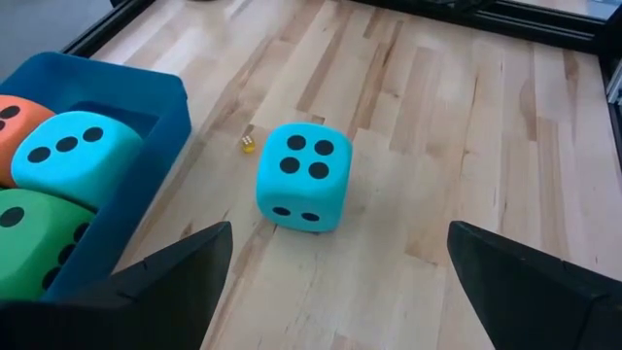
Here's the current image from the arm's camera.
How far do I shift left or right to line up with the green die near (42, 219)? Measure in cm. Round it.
Left: 22 cm
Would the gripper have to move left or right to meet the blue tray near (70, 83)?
Left
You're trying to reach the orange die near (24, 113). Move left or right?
Left
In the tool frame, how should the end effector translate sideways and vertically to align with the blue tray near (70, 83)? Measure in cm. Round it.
Left: 31 cm, up: 3 cm
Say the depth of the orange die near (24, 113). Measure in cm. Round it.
29 cm
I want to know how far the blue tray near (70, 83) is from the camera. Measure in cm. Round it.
39 cm
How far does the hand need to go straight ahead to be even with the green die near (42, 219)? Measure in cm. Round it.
12 cm
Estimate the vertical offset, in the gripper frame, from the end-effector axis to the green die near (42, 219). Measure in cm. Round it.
Down: 6 cm
